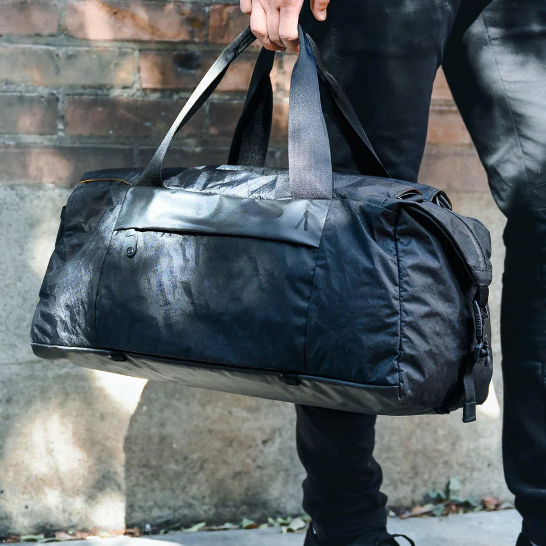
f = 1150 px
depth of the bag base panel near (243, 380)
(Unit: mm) 1354 mm
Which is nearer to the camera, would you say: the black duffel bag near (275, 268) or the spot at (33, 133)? the black duffel bag near (275, 268)
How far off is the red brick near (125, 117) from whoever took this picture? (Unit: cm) 171.2 cm
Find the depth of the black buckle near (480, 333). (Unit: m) 1.328 m
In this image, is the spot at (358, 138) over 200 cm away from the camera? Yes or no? no
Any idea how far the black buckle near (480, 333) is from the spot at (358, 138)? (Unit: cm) 29.3 cm
